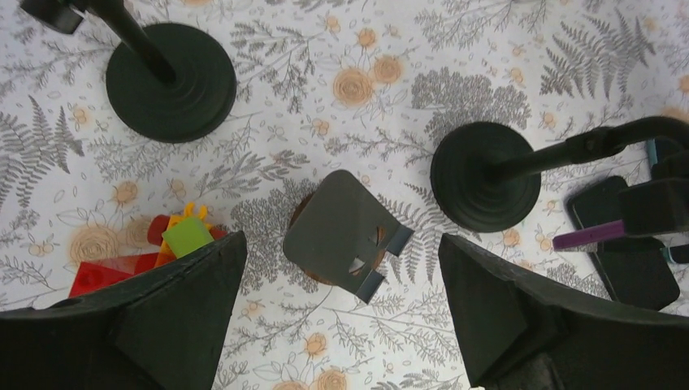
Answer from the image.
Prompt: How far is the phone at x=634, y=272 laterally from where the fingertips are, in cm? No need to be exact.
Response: 30 to the right

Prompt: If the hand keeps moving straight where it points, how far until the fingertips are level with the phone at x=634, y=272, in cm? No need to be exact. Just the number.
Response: 9

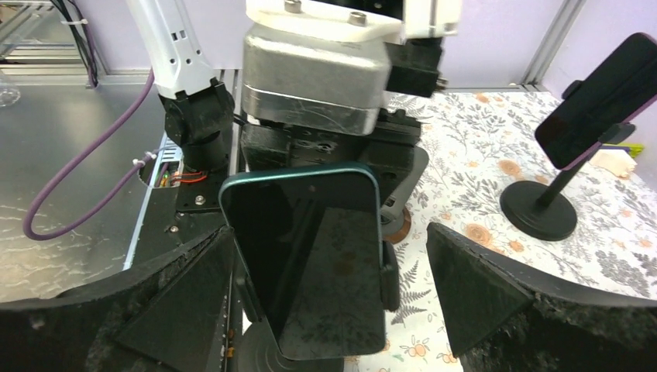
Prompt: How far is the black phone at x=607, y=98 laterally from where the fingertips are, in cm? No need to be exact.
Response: 29 to the right

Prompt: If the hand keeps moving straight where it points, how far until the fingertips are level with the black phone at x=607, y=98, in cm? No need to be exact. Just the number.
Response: 22

